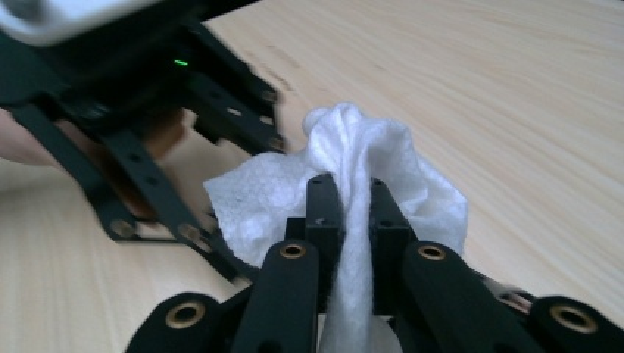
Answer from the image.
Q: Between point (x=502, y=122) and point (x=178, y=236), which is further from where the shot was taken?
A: point (x=502, y=122)
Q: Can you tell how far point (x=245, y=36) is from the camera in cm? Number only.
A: 35.8
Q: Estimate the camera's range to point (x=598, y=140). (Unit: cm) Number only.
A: 21.2
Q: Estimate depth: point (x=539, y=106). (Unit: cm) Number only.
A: 23.8
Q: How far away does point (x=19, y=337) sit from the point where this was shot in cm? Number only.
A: 17.0
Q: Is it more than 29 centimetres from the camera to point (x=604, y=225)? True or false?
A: false
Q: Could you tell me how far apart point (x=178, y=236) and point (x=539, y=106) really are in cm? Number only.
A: 26.1
